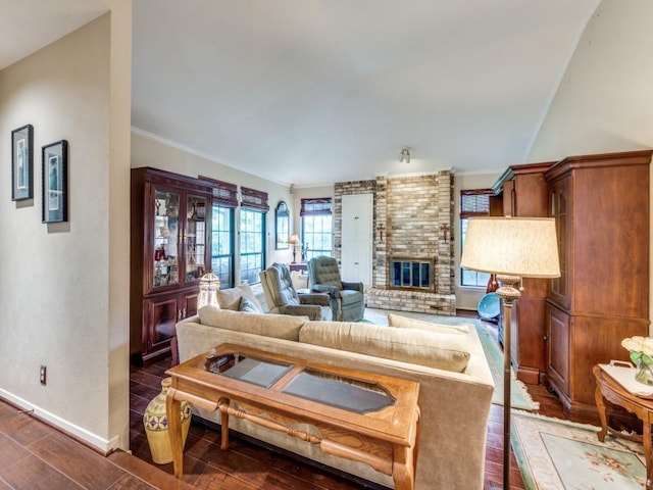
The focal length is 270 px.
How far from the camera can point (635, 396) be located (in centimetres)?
157

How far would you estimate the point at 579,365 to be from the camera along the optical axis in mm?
2104

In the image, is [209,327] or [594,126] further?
[594,126]

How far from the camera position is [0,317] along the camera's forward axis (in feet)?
7.30

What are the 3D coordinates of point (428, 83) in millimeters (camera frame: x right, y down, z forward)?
(1098, -1749, 2973)

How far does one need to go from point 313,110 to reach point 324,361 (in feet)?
10.1

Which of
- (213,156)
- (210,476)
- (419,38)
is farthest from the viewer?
(213,156)

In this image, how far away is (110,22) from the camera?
5.31 ft

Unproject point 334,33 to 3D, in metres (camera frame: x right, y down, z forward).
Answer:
(0.06, -1.76, 2.29)

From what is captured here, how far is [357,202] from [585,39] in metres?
4.11

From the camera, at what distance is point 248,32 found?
2.27m

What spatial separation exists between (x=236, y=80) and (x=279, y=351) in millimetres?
2724

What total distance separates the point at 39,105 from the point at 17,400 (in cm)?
220

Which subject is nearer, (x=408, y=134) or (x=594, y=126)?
(x=594, y=126)

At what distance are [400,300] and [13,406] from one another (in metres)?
5.10

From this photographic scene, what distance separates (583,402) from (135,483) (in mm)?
3062

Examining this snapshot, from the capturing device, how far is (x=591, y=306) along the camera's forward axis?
6.82 feet

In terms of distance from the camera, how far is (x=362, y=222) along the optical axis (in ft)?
19.7

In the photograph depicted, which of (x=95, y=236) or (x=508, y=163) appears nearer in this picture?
(x=95, y=236)

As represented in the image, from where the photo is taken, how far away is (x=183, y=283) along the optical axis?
3379 millimetres

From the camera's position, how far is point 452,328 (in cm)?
183

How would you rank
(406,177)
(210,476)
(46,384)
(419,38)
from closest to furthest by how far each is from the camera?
(210,476) → (46,384) → (419,38) → (406,177)

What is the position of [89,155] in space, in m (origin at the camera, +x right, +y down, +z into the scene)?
(-1.47, -0.55, 1.70)
